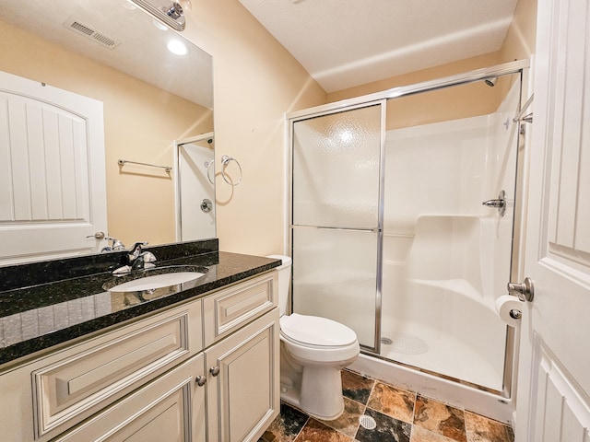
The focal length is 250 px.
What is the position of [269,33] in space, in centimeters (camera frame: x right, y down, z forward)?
(-19, -140, 185)

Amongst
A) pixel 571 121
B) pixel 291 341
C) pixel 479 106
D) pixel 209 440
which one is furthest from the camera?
pixel 479 106

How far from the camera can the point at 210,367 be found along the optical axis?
85 centimetres

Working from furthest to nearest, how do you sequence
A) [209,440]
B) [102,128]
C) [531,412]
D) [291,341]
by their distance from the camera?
[291,341] → [102,128] → [209,440] → [531,412]

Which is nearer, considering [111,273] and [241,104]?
[111,273]

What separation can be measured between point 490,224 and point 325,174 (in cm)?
134

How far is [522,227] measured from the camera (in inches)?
52.9

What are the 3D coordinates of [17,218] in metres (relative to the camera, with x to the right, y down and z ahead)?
(-0.92, -0.01, 0.82)

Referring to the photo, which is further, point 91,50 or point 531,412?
point 91,50

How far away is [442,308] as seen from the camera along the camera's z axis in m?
2.16

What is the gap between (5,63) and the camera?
2.60 feet

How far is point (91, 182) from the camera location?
0.98m

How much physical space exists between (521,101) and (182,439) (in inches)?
85.6

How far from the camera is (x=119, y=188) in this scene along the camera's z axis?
1.07 meters

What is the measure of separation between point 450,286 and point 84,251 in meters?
2.51

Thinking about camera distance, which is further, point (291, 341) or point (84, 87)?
point (291, 341)

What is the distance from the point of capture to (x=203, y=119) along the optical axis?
1.39m

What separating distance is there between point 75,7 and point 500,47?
274 cm

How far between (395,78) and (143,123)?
231cm

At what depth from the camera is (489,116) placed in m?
2.05

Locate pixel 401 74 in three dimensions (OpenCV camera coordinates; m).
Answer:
(1.02, -1.41, 2.37)

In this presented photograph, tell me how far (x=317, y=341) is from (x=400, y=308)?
50.8 inches

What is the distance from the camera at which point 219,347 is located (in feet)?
2.91
